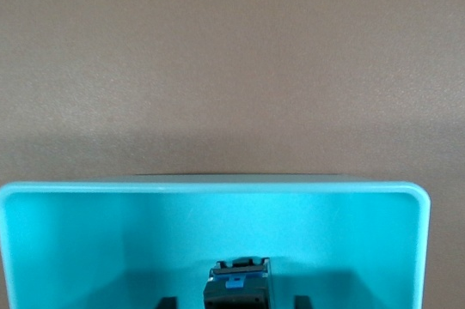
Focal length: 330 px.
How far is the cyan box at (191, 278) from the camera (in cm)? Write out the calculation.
Actual size ≈ 14.1 cm
Endpoints: (6, 278), (423, 278)
Size in pixels = 423 − 6 = 417 px
Depth = focal length × actual size ÷ size in pixels = 330 × 14.1 ÷ 417 = 11.2 cm
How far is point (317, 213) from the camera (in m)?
0.175
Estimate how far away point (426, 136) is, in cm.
16.8
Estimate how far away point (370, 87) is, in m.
0.165
